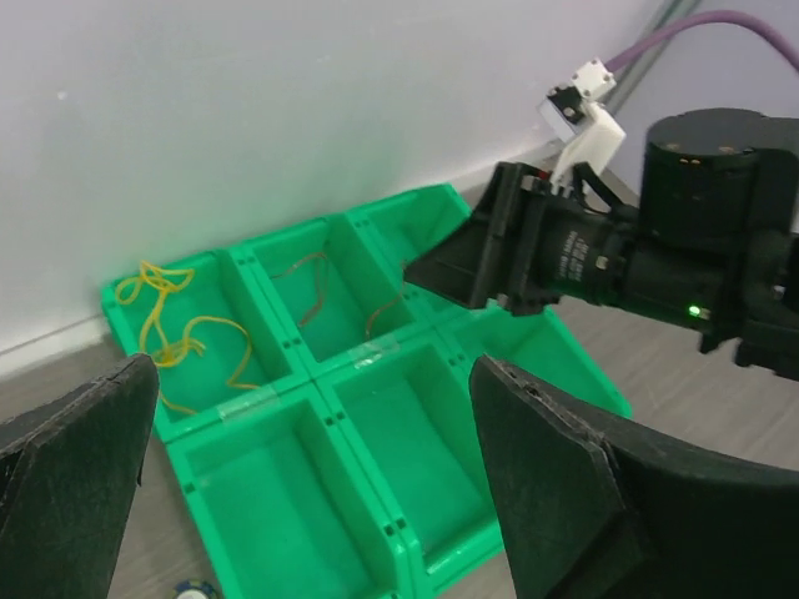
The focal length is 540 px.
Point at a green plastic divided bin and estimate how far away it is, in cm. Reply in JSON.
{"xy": [294, 523], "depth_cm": 44.2}
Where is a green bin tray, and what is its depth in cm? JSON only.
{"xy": [532, 342], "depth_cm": 53.5}
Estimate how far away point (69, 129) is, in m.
0.355
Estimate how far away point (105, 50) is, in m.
0.327
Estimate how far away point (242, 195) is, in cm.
50.6
